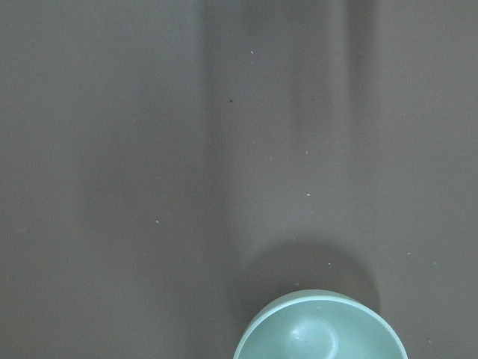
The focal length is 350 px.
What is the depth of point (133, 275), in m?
0.31
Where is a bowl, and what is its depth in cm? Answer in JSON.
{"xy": [312, 323], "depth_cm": 30.7}
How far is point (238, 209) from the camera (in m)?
0.30
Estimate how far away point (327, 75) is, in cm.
28.7
